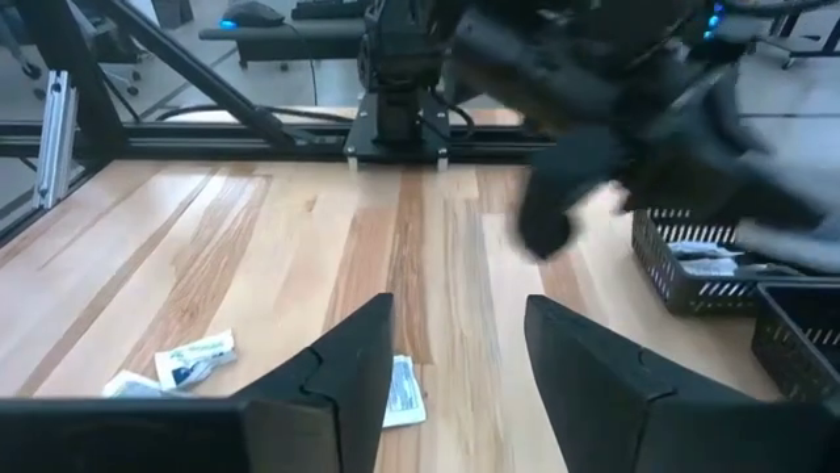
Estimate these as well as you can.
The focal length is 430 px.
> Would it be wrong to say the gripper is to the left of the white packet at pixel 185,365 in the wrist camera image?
yes
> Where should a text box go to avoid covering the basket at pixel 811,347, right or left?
left
